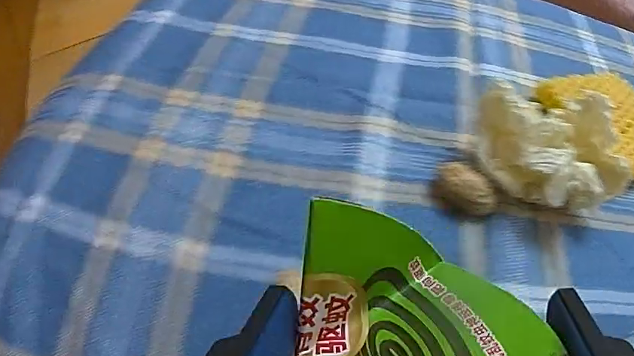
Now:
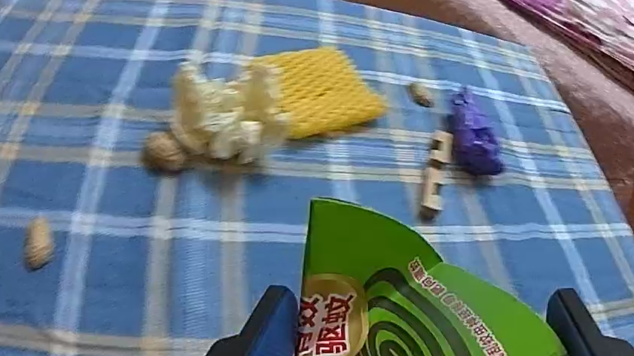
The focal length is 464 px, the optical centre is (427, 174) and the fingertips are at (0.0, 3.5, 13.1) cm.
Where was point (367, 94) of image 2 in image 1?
out of view
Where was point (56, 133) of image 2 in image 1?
[295, 147]
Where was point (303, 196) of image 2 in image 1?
[628, 256]
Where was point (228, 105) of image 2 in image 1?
[557, 140]
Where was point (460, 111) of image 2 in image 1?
out of view
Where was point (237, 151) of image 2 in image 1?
[567, 199]
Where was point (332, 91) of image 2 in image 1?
[633, 128]
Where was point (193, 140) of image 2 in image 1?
[510, 179]
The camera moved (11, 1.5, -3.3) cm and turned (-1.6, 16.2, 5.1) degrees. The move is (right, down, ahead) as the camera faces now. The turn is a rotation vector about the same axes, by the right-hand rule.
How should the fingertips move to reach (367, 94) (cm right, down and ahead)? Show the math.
Same point in image 1: out of view, so can't triangulate
Estimated depth ≈ 32.4 cm
Right of the camera ≈ -4.3 cm
Down from the camera ≈ -5.7 cm
From the fingertips = (right, down, depth) - fingertips = (-4.3, -5.7, 32.4) - (0.0, 3.5, 13.1) = (-4.3, -9.2, 19.3) cm
Between the fingers? no
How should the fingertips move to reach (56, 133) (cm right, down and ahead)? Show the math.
Same point in image 1: (295, 147)
Lens distortion: too large to triangulate
Estimated depth ≈ 21.6 cm
Right of the camera ≈ -22.8 cm
Down from the camera ≈ -2.5 cm
From the fingertips = (right, down, depth) - fingertips = (-22.8, -2.5, 21.6) - (0.0, 3.5, 13.1) = (-22.8, -6.0, 8.5) cm
Between the fingers? no
